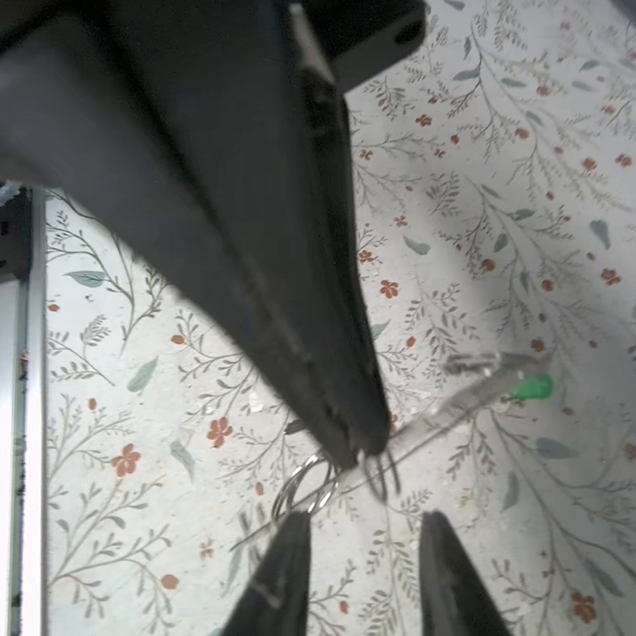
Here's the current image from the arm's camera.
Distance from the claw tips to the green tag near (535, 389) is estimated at 28.5 cm.
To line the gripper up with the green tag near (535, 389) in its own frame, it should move 13.5 cm to the right and 13.7 cm down.
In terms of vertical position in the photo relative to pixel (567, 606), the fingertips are further up.
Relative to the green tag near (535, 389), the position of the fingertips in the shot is lower.
